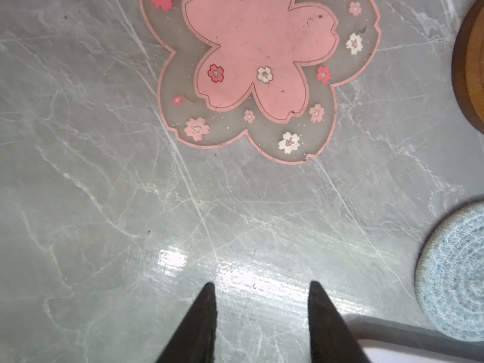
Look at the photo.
Gripper needs to face the pink flower-shaped coaster @ (267,30). What's the shift across and up/down, in mm? A rough figure will do. Answer in a sentence. Answer: Go 6 mm to the right and 82 mm up.
am i left of the pale blue-grey crocheted round coaster @ (481,272)
Return a boolean. Answer: true
Robot self-check: advance 30 mm in gripper direction; still short of the pale blue-grey crocheted round coaster @ (481,272)? Return a boolean. Answer: true
